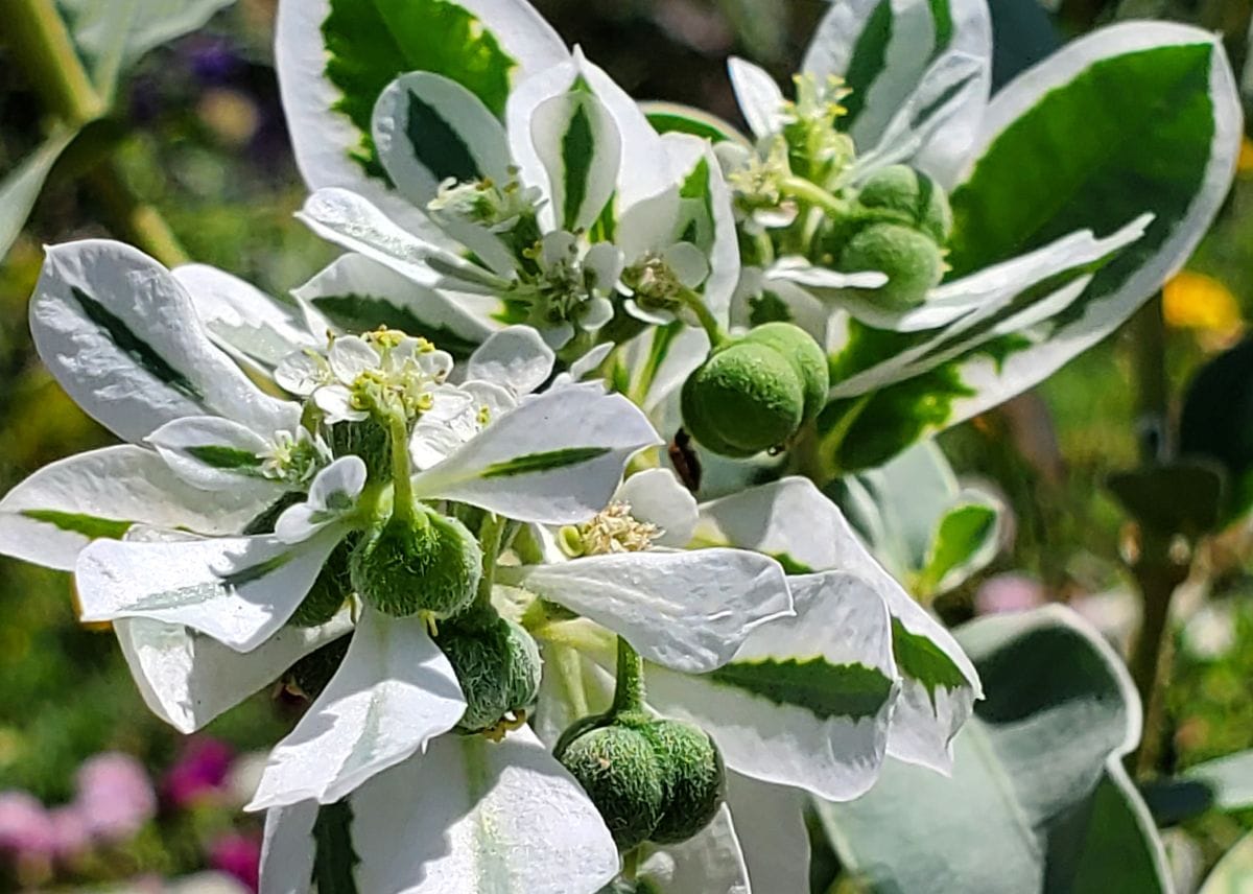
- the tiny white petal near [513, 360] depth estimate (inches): 5.7
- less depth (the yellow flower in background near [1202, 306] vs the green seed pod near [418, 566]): green seed pod
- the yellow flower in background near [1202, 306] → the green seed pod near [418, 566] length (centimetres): 24.9
